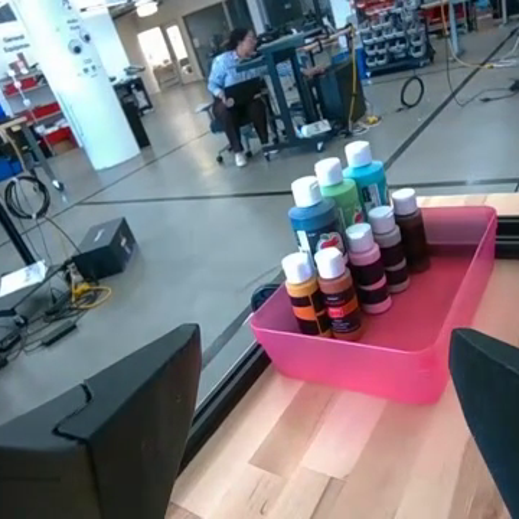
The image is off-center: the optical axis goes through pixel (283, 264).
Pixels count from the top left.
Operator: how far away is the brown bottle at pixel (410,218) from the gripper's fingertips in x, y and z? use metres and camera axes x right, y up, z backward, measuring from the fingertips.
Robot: (0.132, 0.070, -0.416)
